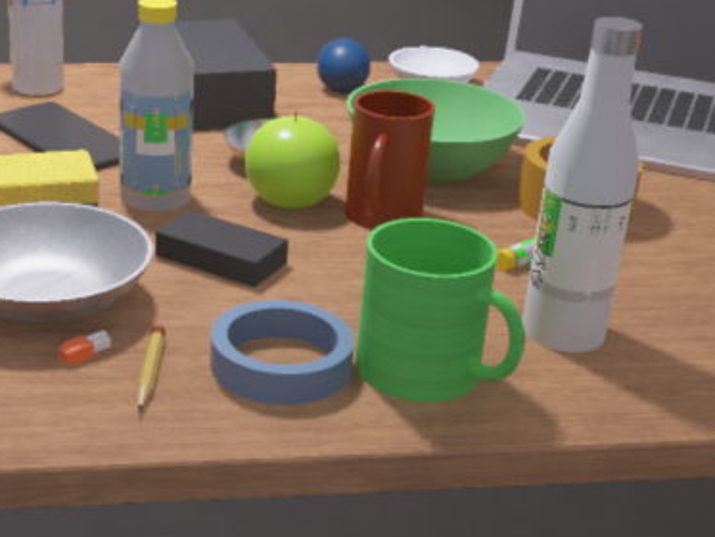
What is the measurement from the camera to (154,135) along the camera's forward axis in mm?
1074

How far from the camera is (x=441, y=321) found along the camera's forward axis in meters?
0.853

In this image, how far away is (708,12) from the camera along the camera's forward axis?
1.427 metres

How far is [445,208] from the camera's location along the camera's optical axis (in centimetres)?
115.8

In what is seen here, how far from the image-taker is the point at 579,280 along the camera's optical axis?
0.930 meters

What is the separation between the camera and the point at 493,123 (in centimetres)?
125.5

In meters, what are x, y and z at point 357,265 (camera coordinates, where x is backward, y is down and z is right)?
(-1.048, -0.002, 0.000)

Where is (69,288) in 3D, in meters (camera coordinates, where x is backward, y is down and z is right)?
(-0.968, 0.015, -0.214)

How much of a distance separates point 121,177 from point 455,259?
33.7cm

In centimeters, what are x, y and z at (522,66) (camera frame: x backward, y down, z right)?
(-148.0, -22.3, 18.1)

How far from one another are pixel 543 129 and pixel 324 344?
1.561 ft

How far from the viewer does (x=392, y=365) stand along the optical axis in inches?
34.39

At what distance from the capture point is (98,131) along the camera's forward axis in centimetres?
123.3

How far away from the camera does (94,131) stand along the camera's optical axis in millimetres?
1232
